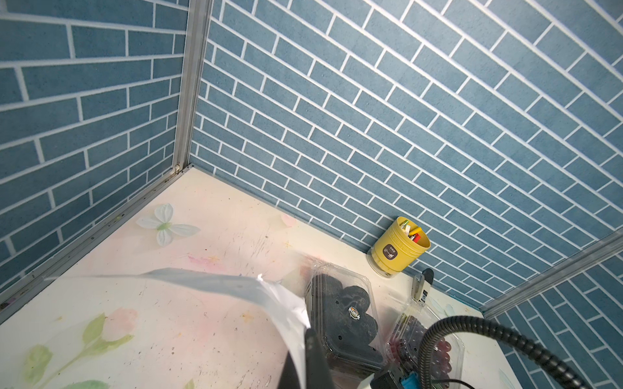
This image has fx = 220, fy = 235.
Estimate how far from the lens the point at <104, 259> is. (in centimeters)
around 37.5 centimeters
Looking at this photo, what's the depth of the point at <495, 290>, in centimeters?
around 79.9 centimeters
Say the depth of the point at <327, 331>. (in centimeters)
around 37.1 centimeters
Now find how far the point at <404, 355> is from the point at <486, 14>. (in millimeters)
around 648 millimeters
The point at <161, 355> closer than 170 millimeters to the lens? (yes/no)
no
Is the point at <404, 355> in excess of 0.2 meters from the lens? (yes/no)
yes
